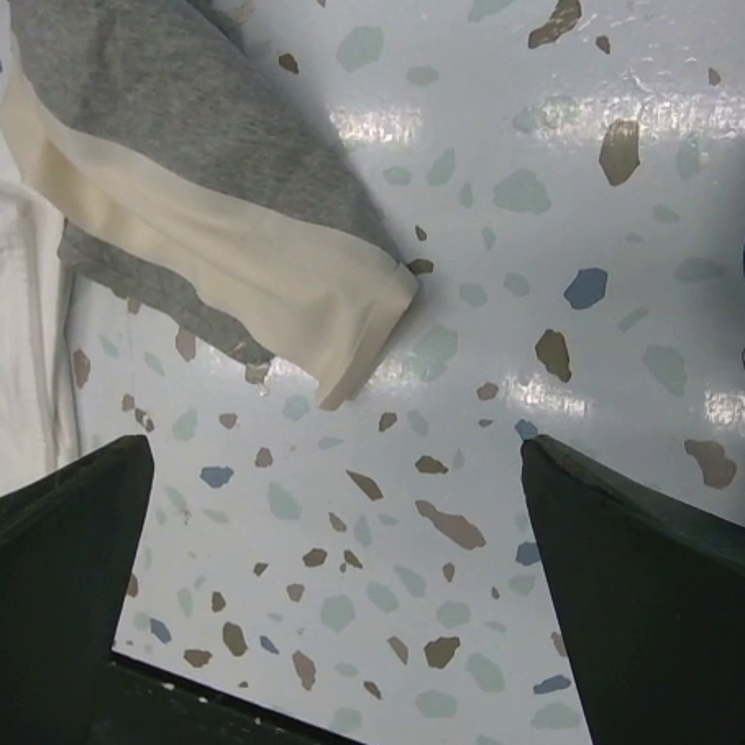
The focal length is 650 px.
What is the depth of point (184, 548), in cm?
33.0
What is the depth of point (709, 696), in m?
0.074
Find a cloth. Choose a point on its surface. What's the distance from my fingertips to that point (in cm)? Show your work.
Where the fingertips would meet: at (333, 443), depth ≈ 14.9 cm
Cloth: at (207, 207), depth ≈ 25.0 cm
Forward = object depth - fingertip depth = 25.0 - 14.9 = 10.1 cm
Right of the fingertips ≈ -5.0 cm
Down from the fingertips ≈ -7.9 cm
Distance = √(forward² + right² + down²) = √(10.1² + (-5.0)² + (-7.9)²) = 13.8 cm
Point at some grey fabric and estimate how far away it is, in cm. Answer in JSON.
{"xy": [127, 64], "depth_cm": 22.8}
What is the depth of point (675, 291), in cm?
21.2
